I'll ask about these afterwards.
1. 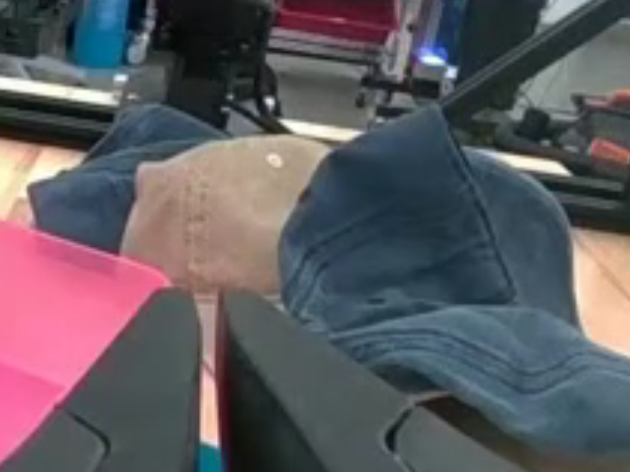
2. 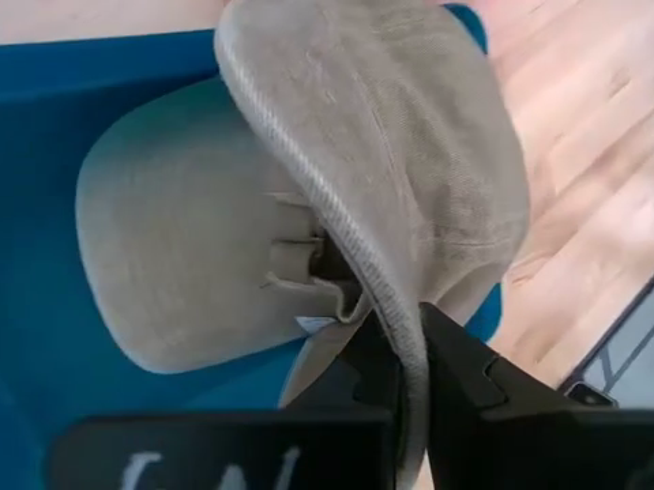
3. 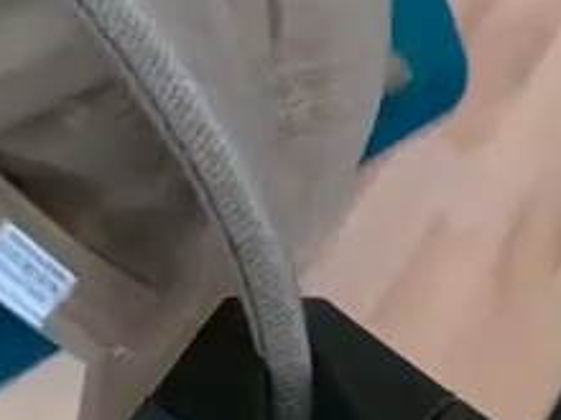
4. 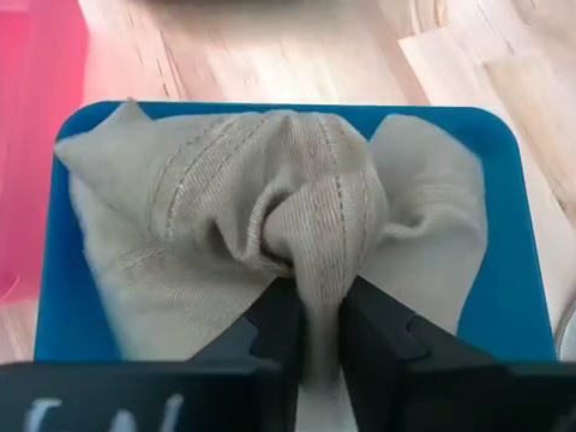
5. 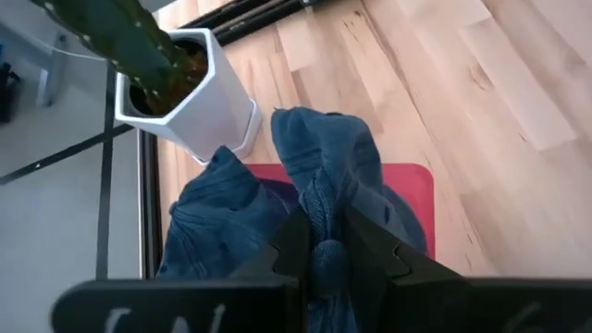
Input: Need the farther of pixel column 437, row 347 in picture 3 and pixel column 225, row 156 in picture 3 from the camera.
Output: Pixel column 437, row 347 in picture 3
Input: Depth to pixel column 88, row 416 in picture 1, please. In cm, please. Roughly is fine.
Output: 7 cm
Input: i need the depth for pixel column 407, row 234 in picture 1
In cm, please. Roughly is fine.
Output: 46 cm
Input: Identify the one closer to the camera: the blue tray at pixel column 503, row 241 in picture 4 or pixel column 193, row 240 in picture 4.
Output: Pixel column 193, row 240 in picture 4
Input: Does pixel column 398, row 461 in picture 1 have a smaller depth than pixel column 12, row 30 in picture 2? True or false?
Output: True
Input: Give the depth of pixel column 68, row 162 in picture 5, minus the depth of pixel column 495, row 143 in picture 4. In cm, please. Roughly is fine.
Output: 185 cm
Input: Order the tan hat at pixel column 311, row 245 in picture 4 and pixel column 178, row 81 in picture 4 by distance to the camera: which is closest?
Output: The tan hat at pixel column 311, row 245 in picture 4
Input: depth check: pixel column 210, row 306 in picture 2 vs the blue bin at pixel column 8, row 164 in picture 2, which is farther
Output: Pixel column 210, row 306 in picture 2
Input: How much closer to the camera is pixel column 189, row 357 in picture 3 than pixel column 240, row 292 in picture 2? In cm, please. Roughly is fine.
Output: 14 cm
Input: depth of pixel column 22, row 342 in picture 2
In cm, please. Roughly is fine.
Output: 21 cm
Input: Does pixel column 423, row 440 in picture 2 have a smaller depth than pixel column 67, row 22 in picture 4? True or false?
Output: True
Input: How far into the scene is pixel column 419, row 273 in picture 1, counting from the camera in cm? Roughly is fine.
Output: 46 cm
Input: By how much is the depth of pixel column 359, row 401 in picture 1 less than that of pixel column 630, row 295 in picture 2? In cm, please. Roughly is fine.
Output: 40 cm
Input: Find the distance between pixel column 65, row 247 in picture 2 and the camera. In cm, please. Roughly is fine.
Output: 21 cm
